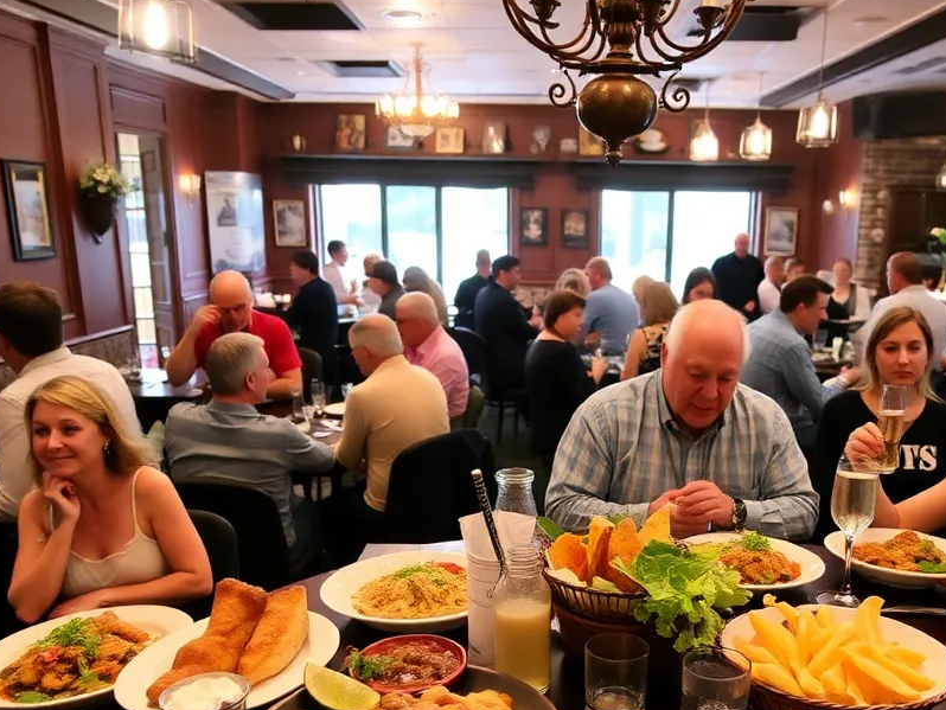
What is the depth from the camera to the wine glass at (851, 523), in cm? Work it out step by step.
Edge pixels: (859, 468), (838, 601)
Actual size parallel to the image plane ≈ 26.7 cm
Apparent size = √((859 − 838)² + (601 − 468)²) = 135 px
Focal length ≈ 870 px
Depth = focal length × actual size / apparent size = 870 × 26.7 / 135 = 172.1 cm
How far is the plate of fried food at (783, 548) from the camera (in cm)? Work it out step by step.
Edge pixels: (682, 540), (822, 576)
Actual size parallel to the image plane ≈ 30.7 cm
Apparent size = √((822 − 682)² + (576 − 540)²) = 145 px
Depth = focal length × actual size / apparent size = 870 × 30.7 / 145 = 184.2 cm
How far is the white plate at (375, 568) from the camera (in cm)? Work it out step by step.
Edge pixels: (328, 608), (466, 605)
Actual size parallel to the image plane ≈ 28.8 cm
Apparent size = √((466 − 328)² + (608 − 605)²) = 138 px
Depth = focal length × actual size / apparent size = 870 × 28.8 / 138 = 181.6 cm
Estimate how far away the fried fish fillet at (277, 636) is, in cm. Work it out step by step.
Edge pixels: (298, 586), (251, 687)
Actual size parallel to the image plane ≈ 19.2 cm
Apparent size = √((298 − 251)² + (687 − 586)²) = 111 px
Depth = focal length × actual size / apparent size = 870 × 19.2 / 111 = 150.5 cm
